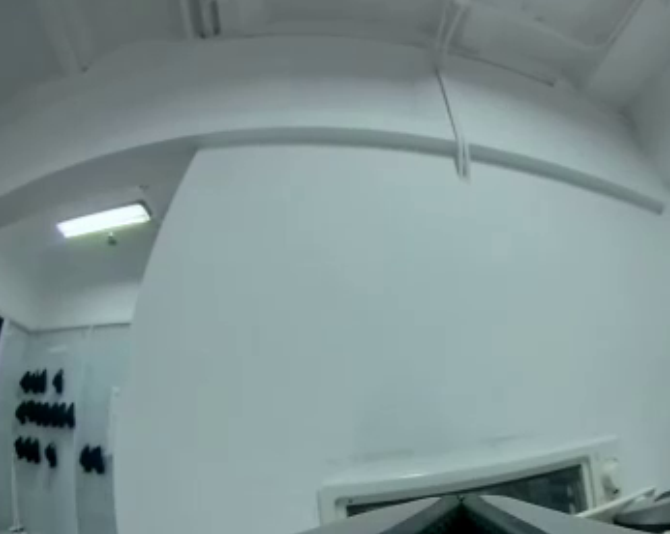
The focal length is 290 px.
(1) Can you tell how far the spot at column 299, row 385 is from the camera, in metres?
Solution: Around 0.687 metres
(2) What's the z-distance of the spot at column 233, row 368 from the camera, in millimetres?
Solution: Around 730 millimetres
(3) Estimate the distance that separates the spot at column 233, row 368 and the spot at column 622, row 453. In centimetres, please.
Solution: Around 82.4 centimetres
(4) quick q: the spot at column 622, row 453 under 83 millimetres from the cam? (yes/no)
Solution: No
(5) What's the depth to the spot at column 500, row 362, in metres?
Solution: Around 0.654 metres
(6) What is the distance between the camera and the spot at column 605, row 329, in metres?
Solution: Around 0.664 metres
